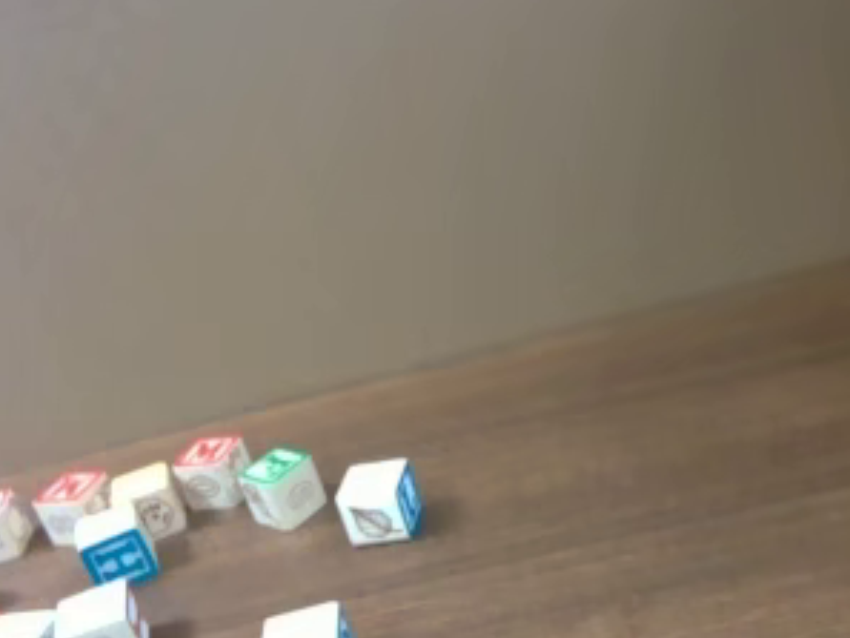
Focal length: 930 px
> narrower than 0.021 meters, the blue-lettered cube at (x=379, y=493)?
A) No
B) Yes
A
